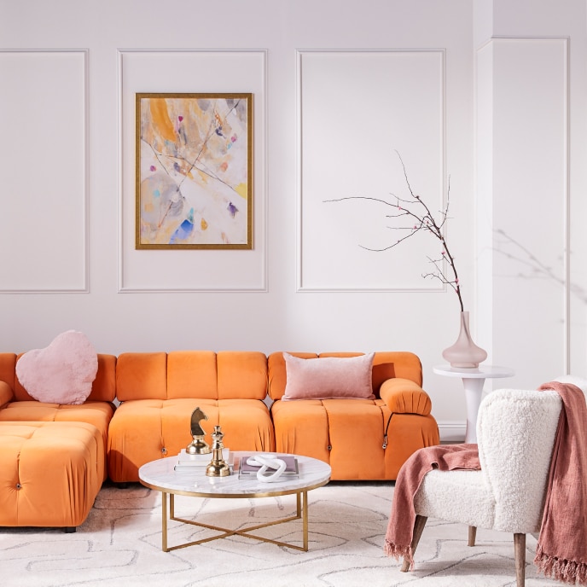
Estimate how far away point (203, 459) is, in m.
3.41
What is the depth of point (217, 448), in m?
3.28
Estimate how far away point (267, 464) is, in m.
3.29
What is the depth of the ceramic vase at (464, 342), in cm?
462.5
